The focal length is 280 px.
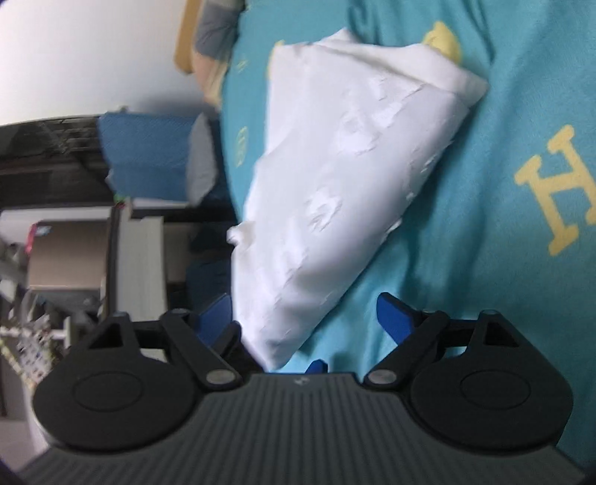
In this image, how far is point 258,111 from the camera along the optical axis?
1.423ft

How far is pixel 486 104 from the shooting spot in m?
0.112

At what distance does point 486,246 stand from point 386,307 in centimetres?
6.3

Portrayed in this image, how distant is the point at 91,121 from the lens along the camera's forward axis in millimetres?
1089

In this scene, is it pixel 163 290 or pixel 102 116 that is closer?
pixel 163 290

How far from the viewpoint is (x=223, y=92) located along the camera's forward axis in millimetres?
704

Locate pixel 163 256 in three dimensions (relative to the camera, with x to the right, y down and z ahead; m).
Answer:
(-0.455, 0.077, 0.823)

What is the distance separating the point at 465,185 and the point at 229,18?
755 mm

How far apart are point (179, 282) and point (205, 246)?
0.266m

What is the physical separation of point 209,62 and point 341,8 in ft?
1.902

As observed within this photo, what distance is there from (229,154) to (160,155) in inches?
32.10

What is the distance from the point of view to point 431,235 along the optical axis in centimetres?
15.0

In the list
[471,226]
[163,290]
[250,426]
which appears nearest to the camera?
[250,426]

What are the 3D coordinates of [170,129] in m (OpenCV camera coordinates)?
(-0.588, -0.459, 1.070)

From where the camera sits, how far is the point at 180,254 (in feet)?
5.162

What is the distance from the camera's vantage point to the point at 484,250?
0.397ft

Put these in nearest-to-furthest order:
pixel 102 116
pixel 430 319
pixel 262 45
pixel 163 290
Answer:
pixel 430 319, pixel 262 45, pixel 163 290, pixel 102 116

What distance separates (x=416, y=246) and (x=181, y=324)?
0.452ft

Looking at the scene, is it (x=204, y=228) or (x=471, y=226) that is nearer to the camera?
(x=471, y=226)

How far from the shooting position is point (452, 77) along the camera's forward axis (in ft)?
0.337

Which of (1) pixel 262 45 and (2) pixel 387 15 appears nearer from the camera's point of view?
(2) pixel 387 15

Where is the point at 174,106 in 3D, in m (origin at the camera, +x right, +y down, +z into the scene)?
(-0.648, -0.638, 1.187)

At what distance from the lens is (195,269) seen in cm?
123.5
